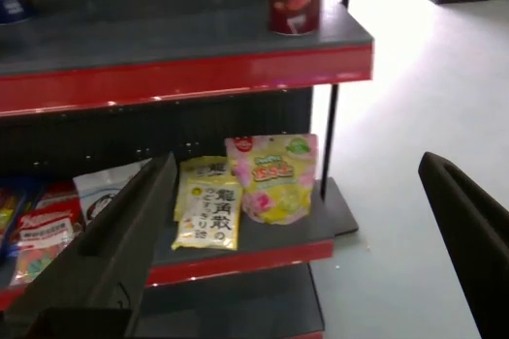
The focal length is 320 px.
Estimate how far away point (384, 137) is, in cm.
166.2
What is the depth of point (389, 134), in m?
1.681
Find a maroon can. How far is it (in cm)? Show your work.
Position in the image: (293, 15)
Edges: (270, 17), (319, 17)
Apparent size = 319 - 270 = 49 px
Physical size ≈ 5.8 cm
Depth = focal length * physical size / apparent size = 320 * 5.8 / 49 = 37.9 cm
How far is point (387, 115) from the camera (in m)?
1.777
